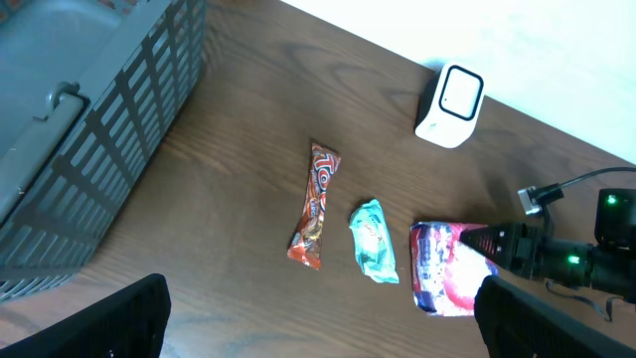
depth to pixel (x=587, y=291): 583mm
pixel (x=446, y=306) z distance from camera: 457mm
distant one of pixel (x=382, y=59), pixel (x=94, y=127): Pixel (x=382, y=59)
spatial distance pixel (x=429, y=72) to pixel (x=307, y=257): 448mm
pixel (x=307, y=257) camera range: 456mm
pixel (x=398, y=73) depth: 626mm
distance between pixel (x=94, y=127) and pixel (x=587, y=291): 779mm
